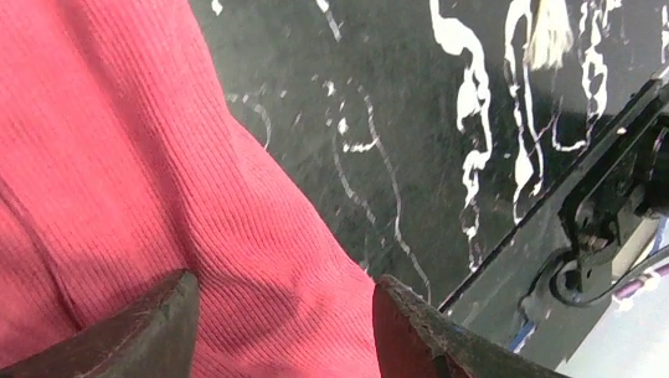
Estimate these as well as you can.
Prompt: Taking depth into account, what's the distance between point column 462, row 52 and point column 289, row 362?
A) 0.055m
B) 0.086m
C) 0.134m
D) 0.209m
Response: C

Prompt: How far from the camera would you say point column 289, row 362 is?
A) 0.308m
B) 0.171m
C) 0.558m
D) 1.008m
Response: B

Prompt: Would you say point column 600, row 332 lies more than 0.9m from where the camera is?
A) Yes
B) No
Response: B

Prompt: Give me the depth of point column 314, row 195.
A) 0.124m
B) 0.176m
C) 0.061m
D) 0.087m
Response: B

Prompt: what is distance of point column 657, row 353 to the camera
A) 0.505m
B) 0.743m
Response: A

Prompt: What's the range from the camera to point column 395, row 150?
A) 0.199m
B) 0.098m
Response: A

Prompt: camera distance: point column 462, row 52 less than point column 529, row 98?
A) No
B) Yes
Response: B

